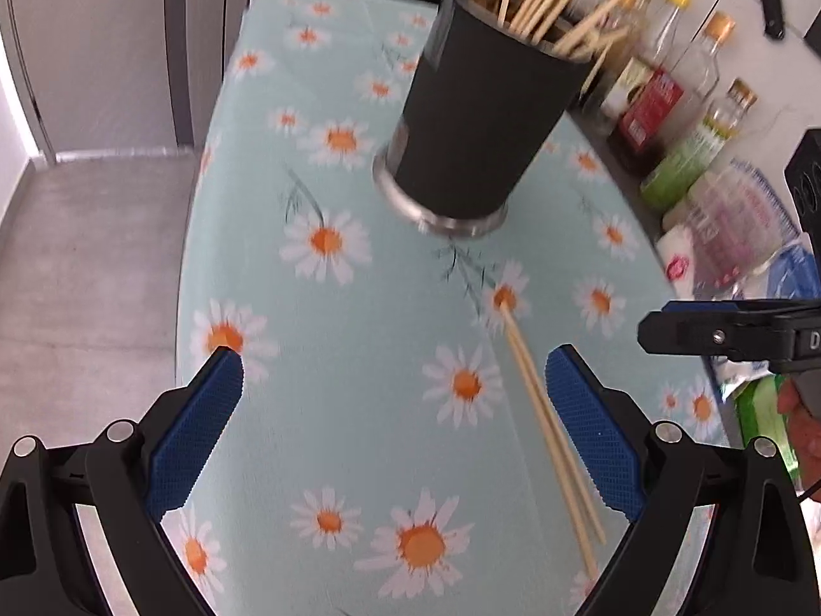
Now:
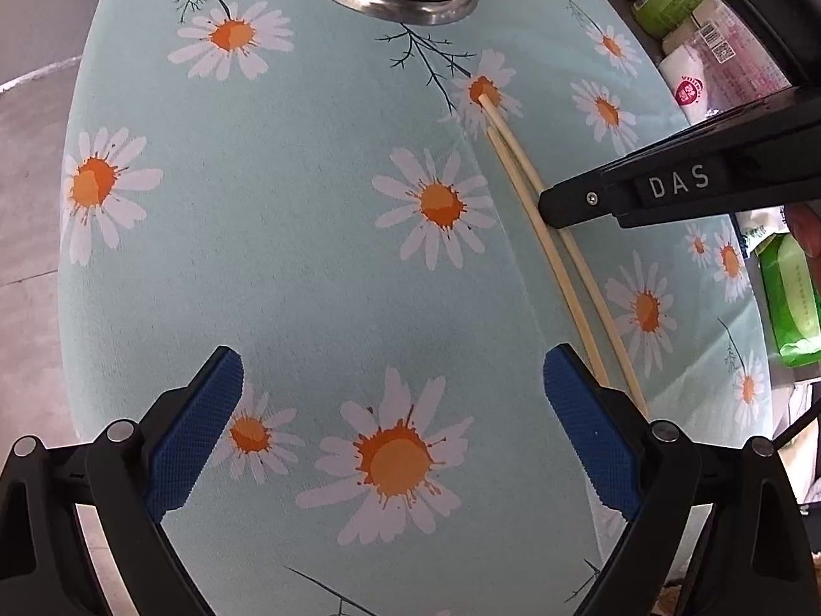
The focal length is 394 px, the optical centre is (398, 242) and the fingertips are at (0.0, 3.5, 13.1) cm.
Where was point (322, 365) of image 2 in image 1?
[381, 483]
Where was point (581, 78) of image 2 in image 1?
[582, 274]
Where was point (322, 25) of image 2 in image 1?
[391, 240]
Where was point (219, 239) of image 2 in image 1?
[320, 399]
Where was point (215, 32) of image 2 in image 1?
[313, 236]
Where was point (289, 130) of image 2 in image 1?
[369, 327]
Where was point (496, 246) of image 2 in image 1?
[501, 414]
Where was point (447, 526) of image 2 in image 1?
[452, 592]
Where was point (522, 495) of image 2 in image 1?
[505, 576]
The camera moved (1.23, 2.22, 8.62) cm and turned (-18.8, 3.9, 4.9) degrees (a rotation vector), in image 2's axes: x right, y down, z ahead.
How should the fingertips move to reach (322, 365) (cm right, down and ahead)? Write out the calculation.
Same point in image 1: (381, 483)
Lens distortion: too large to triangulate
Depth ≈ 13.1 cm
Right of the camera ≈ -2.6 cm
Down from the camera ≈ 4.3 cm
Offset = (right, down, depth) − fingertips = (-2.6, 4.3, 13.1) − (0.0, 3.5, 13.1) = (-2.6, 0.8, 0.0) cm
Between the fingers? maybe
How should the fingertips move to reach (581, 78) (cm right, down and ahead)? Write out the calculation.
Same point in image 1: (582, 274)
Lens distortion: too large to triangulate
Depth ≈ 23.3 cm
Right of the camera ≈ 12.6 cm
Down from the camera ≈ -11.3 cm
Offset = (right, down, depth) − fingertips = (12.6, -11.3, 23.3) − (0.0, 3.5, 13.1) = (12.6, -14.8, 10.2) cm
Between the fingers? no
